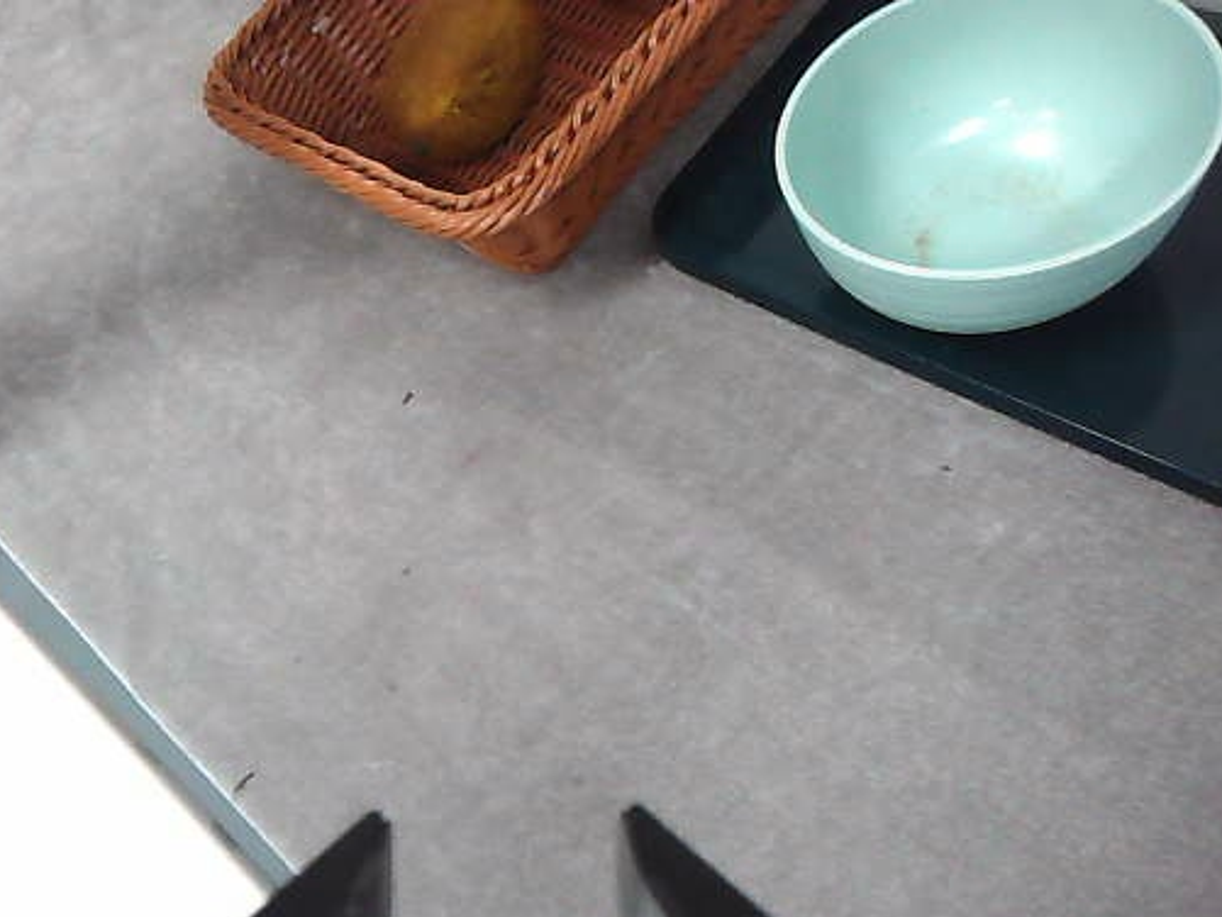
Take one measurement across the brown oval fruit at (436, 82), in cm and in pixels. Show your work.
Actual span ≈ 6.1 cm
Edge pixels: (381, 82), (537, 82)
Span in pixels = 537 - 381 = 156 px
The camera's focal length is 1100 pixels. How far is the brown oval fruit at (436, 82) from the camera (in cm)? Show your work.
Distance = focal length · actual span / span in pixels = 1100 · 6.1 / 156 = 43.0 cm
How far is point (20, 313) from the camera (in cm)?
53.6
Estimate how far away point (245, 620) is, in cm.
40.5
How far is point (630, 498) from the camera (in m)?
0.371
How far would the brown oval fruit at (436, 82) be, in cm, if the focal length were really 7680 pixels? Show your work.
Distance = focal length · actual span / span in pixels = 7680 · 6.1 / 156 = 300.3 cm
